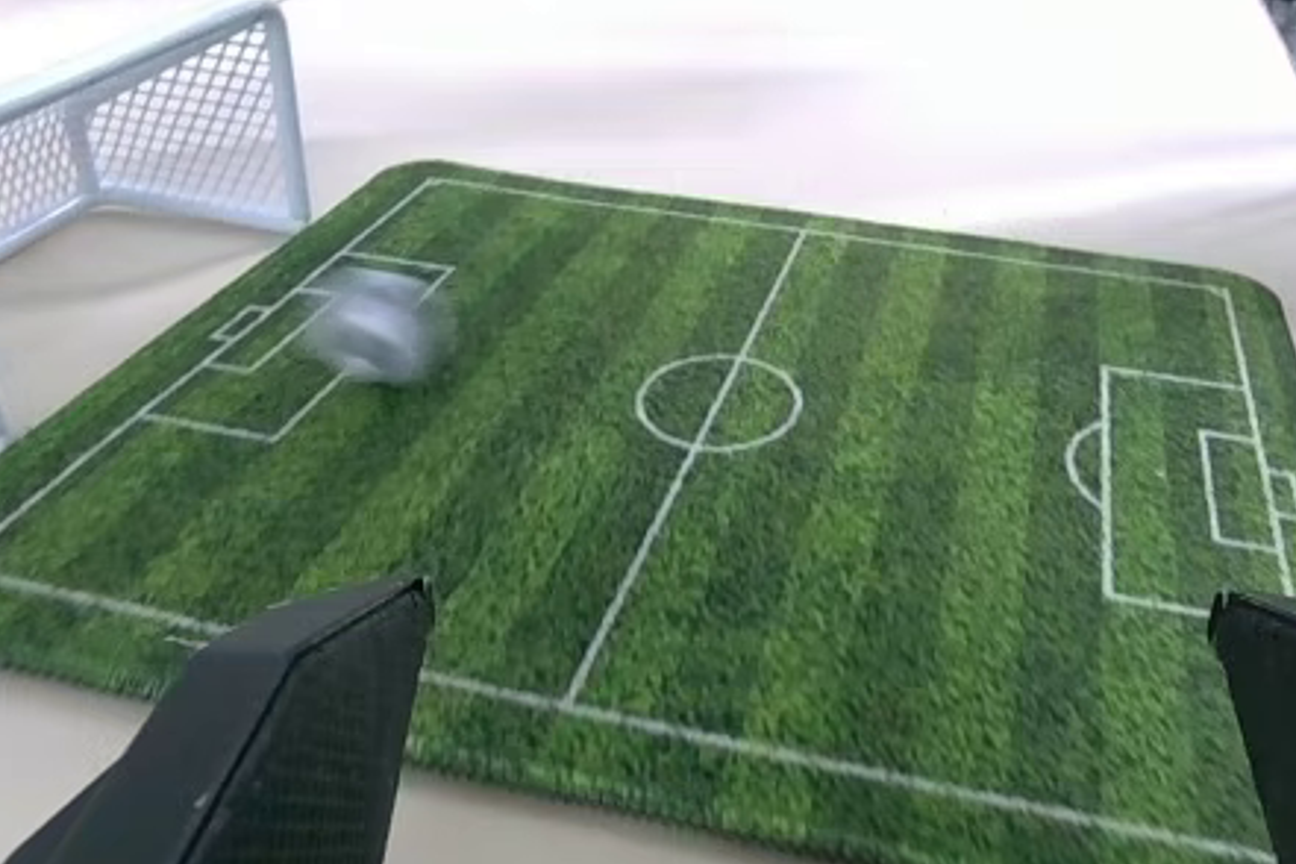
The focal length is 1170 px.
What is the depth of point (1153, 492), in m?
0.21
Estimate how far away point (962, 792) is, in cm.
15.3
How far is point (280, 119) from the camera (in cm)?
27.9
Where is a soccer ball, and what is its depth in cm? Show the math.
Position in the image: (392, 324)
Opposite edges: (306, 317), (452, 334)
Apparent span = √((452 - 306)² + (334 - 317)²) = 147 px
Physical span ≈ 3.0 cm
Depth = focal length × physical span / apparent span = 1170 × 3.0 / 147 = 23.9 cm
